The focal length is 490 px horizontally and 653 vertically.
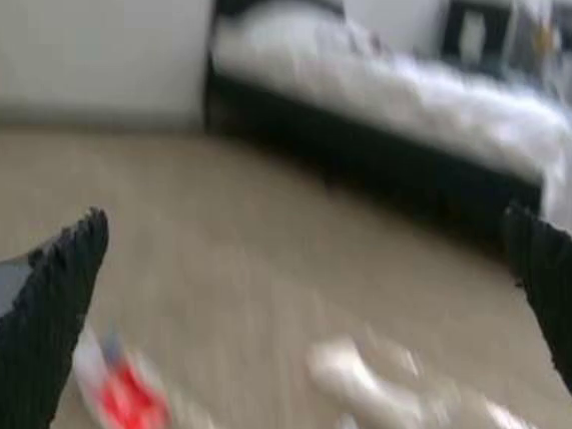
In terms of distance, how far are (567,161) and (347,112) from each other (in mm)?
1001

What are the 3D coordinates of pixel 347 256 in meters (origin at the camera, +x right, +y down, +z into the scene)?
(0.225, 0.114, 1.801)

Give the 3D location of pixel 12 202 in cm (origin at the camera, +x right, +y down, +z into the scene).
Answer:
(-85.0, -2.7, 148.6)

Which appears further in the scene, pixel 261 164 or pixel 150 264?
pixel 261 164

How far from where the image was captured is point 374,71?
2435 millimetres

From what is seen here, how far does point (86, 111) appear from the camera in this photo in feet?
8.144

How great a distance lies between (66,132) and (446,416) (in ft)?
6.430

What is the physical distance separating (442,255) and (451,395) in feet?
3.286

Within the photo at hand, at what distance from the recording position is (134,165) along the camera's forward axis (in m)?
2.135

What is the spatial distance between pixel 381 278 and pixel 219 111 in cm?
177.3

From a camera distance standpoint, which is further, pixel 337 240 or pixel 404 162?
pixel 404 162

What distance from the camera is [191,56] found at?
2.953m

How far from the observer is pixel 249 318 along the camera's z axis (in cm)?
123.9

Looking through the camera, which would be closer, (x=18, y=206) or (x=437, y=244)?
(x=18, y=206)

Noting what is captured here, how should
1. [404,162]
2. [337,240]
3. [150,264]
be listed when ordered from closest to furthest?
[150,264] → [337,240] → [404,162]

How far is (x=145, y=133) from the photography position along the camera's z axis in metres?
2.689

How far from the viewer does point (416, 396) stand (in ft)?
3.686

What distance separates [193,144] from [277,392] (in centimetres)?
189.5

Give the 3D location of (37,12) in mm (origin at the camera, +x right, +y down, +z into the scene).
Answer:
(-1130, -690, 2191)

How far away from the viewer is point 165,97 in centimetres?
286.1

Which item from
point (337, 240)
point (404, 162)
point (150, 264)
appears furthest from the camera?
point (404, 162)

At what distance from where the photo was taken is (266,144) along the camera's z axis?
3265 mm

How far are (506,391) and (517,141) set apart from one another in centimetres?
102.5
